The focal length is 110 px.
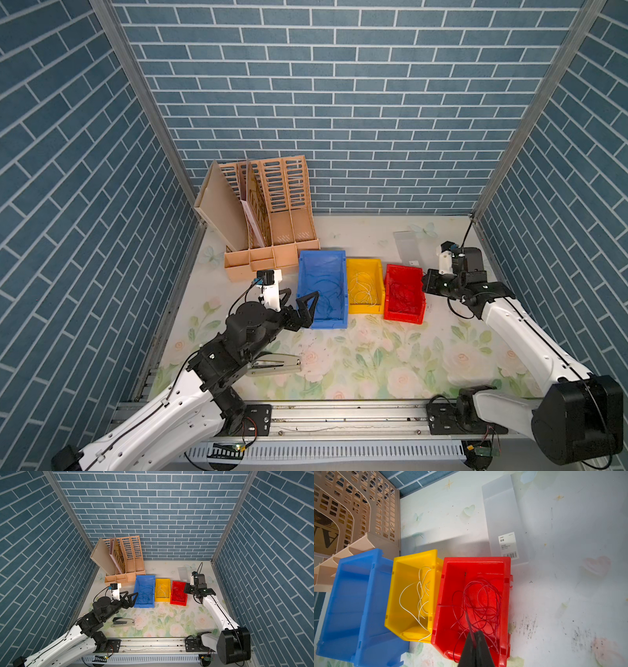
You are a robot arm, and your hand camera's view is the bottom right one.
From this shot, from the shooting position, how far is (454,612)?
0.753 feet

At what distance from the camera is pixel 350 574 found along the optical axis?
291 millimetres

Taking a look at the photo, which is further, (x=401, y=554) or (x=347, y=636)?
(x=401, y=554)

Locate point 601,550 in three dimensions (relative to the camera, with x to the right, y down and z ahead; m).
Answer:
(0.226, -0.037, 0.194)

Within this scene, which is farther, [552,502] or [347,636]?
[347,636]

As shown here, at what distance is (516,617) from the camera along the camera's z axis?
0.217 meters

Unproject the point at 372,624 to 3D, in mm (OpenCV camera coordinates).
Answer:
(-194, 94, 212)

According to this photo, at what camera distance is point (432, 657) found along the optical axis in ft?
0.856

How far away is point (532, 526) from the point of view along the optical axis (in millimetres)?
243

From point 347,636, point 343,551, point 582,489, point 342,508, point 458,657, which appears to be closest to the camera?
point 458,657

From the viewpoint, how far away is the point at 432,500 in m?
0.380

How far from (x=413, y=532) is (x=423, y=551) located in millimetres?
92

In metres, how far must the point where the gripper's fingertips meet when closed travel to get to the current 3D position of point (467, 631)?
0.161

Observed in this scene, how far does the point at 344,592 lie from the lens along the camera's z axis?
0.277 m

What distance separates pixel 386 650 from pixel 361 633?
63 millimetres

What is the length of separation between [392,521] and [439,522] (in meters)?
0.180

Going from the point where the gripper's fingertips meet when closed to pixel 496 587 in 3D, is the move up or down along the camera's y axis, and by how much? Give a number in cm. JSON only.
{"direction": "up", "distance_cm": 2.1}

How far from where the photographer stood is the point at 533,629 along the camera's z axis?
204 millimetres

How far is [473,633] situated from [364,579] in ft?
1.267

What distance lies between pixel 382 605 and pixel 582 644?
374 millimetres

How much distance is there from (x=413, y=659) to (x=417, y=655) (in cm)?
1.5

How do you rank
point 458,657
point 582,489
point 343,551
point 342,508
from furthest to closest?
point 342,508
point 343,551
point 582,489
point 458,657

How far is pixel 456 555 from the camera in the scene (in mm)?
297

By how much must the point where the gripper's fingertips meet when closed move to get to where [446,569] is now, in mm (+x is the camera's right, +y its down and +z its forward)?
(-48, -56, 109)

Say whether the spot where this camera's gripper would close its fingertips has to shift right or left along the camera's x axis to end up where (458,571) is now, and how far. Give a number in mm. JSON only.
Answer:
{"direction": "left", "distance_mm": 30}

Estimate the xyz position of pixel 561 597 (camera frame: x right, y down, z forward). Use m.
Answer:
(0.161, 0.041, 0.200)

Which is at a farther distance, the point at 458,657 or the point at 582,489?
the point at 582,489
